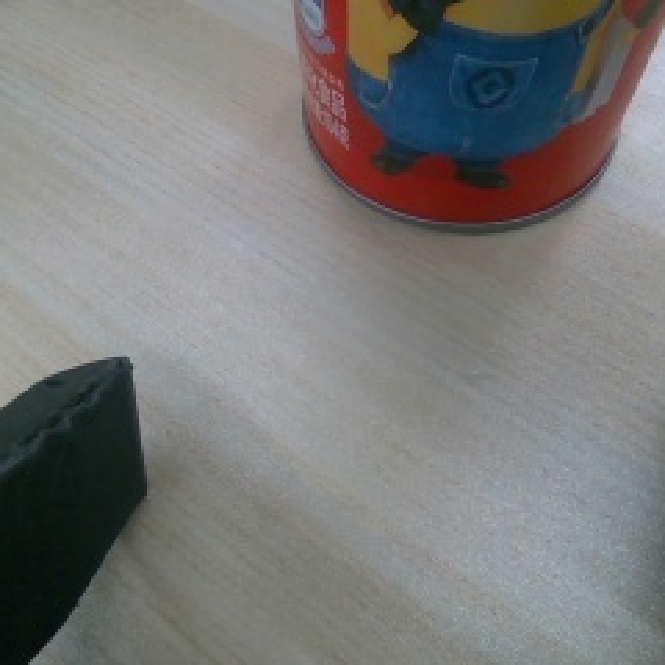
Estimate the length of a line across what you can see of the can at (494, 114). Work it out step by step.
Real size: about 6.0 cm
Endpoints: (306, 114), (622, 114)
Apparent size = 622 - 306 = 316 px
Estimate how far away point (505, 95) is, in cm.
9.3
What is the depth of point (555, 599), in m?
0.094
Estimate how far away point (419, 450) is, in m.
0.104
